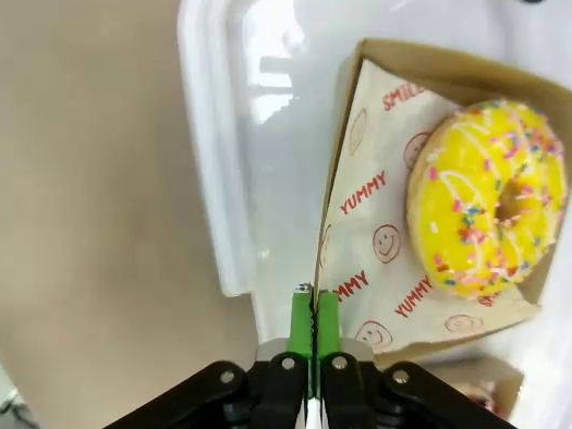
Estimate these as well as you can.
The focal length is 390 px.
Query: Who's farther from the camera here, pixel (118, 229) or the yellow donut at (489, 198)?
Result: My answer is pixel (118, 229).
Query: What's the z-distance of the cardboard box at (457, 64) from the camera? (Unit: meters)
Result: The camera is 0.155 m from the cardboard box at (457, 64).
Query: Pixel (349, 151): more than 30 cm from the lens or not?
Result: No
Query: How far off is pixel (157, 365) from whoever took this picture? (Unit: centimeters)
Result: Maybe 27.0 cm.
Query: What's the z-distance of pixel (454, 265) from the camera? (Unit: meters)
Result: It's about 0.148 m away.
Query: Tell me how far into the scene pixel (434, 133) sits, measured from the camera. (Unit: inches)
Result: It's 6.0 in away.
